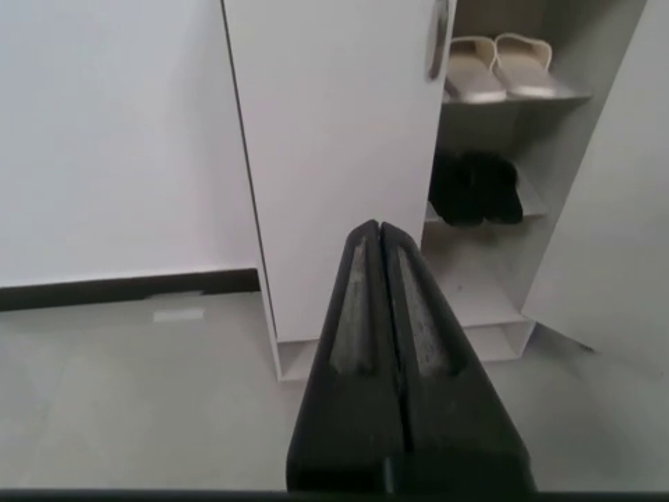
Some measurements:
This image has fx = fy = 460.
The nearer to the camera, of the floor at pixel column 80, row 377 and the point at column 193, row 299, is the floor at pixel column 80, row 377.
